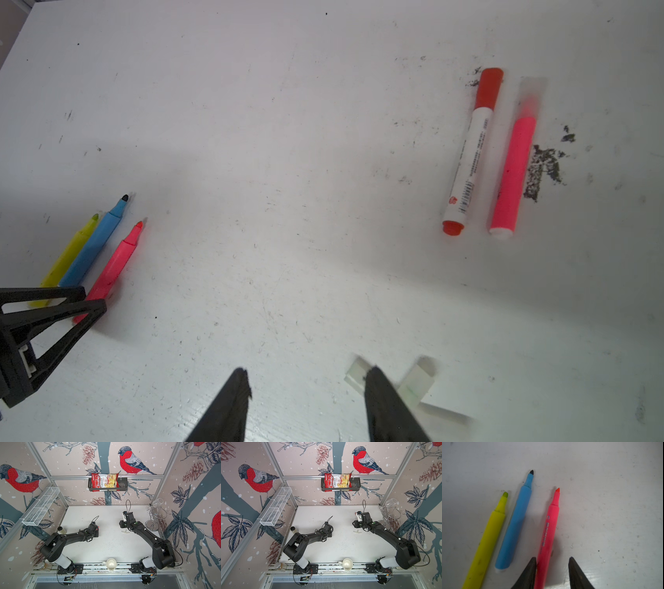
Report the distance the pen caps at <419, 382> lies ahead of the fingertips along the gripper's heading. Report lengths in centimeters. No need to be exact.
about 7 cm
Sideways and up-down adjustment to point the claw at the pen caps at <419, 382>? Report lengths in centimeters. No need to be exact.
9 cm right / 10 cm down
